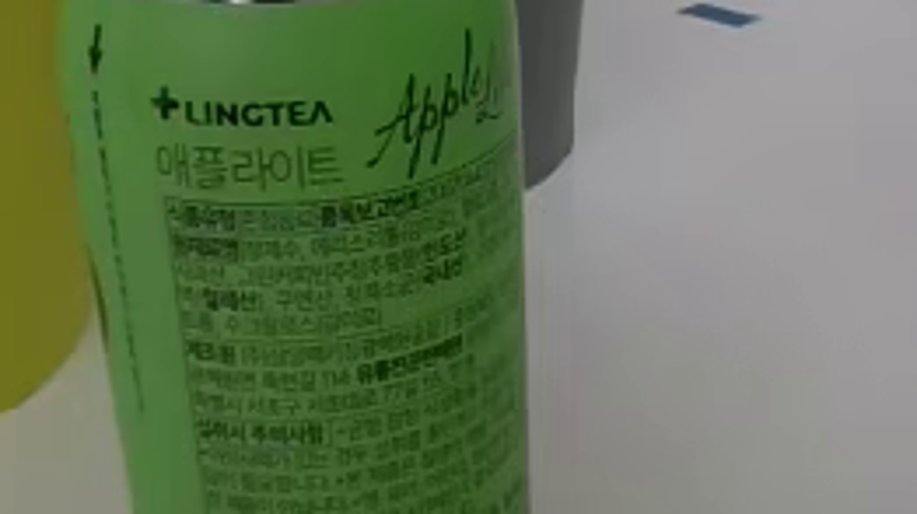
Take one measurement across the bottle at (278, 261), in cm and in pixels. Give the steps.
Physical size ≈ 5.8 cm
Endpoints: (96, 272), (519, 247)
Size in pixels = sqrt((519 - 96)^2 + (272 - 247)^2) = 424 px
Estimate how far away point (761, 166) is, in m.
0.51
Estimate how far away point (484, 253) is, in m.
0.18
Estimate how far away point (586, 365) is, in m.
0.39
